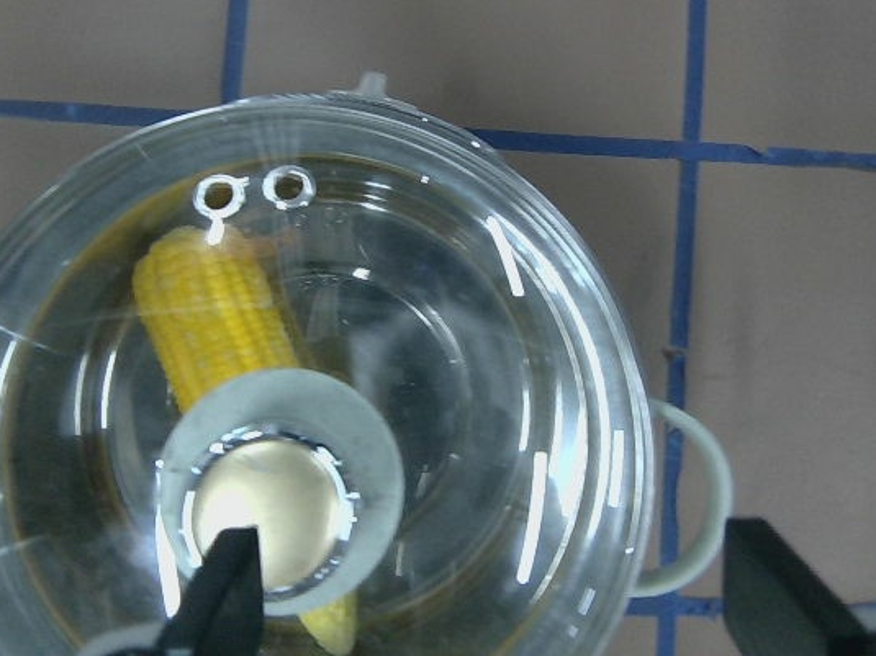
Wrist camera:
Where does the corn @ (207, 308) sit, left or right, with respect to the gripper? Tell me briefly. To reach the corn @ (207, 308), the hand has to go left.
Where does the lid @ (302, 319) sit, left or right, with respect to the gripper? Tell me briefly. To reach the lid @ (302, 319), the hand has to go left.
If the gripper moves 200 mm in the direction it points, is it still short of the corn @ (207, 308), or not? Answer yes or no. no
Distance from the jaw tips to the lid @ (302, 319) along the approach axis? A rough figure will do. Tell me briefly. Along the gripper's pointing direction, the lid @ (302, 319) lies ahead of the fingertips by 20 cm.
